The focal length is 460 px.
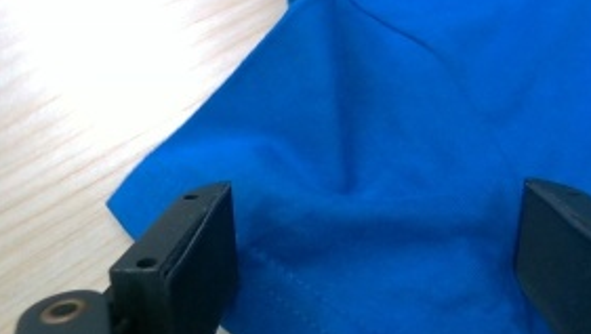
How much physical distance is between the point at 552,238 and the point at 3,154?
155 millimetres

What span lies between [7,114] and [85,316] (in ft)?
0.402

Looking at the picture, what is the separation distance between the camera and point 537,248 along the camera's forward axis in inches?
3.18

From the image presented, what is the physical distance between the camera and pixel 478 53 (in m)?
0.126

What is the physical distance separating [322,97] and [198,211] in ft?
0.176

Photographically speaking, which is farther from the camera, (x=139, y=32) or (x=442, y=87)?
(x=139, y=32)

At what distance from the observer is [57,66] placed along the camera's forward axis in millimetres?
168

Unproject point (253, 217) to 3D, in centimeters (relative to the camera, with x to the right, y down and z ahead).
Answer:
(-0.9, 1.1, 10.1)

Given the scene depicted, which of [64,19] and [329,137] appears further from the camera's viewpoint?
[64,19]

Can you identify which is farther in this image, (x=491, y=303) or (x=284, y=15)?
(x=284, y=15)

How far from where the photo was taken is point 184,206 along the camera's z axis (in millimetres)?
85

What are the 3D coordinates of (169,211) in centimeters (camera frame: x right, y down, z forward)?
(-2.2, 0.8, 8.4)

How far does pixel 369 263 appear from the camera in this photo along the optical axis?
94mm

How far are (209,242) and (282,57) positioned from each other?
7.0 centimetres

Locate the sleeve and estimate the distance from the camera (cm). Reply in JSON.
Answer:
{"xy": [316, 200], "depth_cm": 10.0}

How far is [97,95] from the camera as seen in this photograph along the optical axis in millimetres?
156

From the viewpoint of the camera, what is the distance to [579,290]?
0.225 ft

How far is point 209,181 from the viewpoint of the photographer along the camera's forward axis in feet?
0.363
